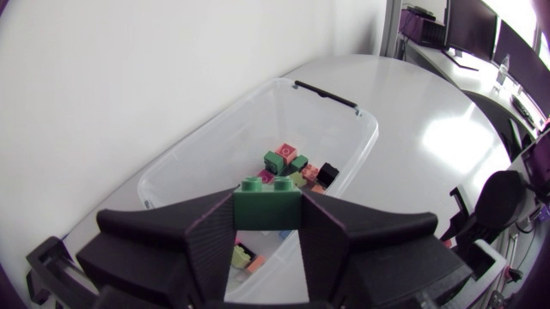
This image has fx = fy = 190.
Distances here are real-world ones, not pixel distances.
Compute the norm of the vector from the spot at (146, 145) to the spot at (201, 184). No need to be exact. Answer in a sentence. The vector from the spot at (146, 145) to the spot at (201, 184) has a length of 28 centimetres.
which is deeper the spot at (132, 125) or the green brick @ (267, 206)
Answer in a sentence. Given the spot at (132, 125) and the green brick @ (267, 206), the farther one from the lens is the spot at (132, 125).
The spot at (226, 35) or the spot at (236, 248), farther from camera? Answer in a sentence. Checking the spot at (226, 35) against the spot at (236, 248), the farther from the camera turns out to be the spot at (226, 35).
